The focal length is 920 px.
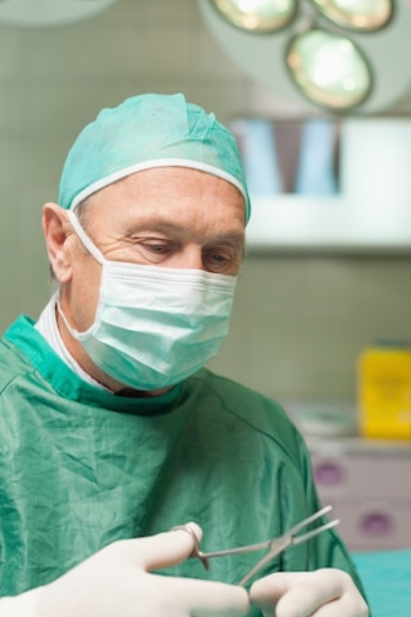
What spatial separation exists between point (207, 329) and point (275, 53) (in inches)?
31.5

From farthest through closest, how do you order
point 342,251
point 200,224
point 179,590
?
1. point 342,251
2. point 200,224
3. point 179,590

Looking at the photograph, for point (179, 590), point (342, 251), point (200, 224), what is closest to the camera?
point (179, 590)

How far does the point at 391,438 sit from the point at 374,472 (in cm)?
20

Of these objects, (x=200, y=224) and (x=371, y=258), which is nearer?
(x=200, y=224)

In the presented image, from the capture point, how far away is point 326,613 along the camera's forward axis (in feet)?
3.32

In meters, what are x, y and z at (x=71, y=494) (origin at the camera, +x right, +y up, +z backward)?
(-0.18, -0.24, -1.21)

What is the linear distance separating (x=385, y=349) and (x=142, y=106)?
2583mm

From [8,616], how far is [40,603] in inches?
1.4

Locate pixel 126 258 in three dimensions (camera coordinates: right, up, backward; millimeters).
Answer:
(-108, 67, -1253)

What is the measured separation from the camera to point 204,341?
1.29m

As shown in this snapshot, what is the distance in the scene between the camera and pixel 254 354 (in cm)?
403

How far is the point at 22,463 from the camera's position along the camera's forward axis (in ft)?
3.90

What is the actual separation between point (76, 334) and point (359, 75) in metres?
0.85

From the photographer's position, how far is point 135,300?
1.25 m

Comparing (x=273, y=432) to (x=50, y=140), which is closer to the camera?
(x=273, y=432)

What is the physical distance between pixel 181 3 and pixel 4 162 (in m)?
1.04

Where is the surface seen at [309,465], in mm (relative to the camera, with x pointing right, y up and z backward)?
(165, -249, -1455)

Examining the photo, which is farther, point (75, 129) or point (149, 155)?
point (75, 129)

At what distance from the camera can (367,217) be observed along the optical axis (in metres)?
3.88

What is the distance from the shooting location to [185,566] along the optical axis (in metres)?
1.24

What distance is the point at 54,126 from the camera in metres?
4.07

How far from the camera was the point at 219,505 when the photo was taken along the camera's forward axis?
1309mm
